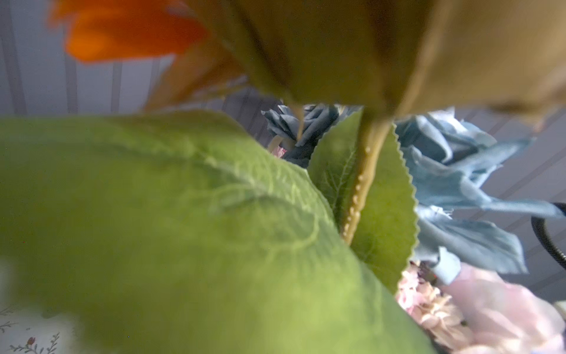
Question: How far does the spot at 142,89 lie from the point of view of this shot?
Answer: 15in

Question: Please tell me whether the spot at 102,76 or the spot at 178,312 is farther from the camera.
Answer: the spot at 102,76

Question: Check whether the distance from the camera to the spot at 400,309 exceeds 2in.
Answer: yes

Question: camera to the spot at 76,62 distance pls
Answer: 12in

Question: Roughly how far is the spot at 400,309 from the spot at 72,106 in the actual scene?
Answer: 20in

Question: Looking at this photo, what's the depth of the spot at 72,106?
Answer: 13in

Question: Can you tell how far the spot at 210,283 is from the camera?
Answer: 2in

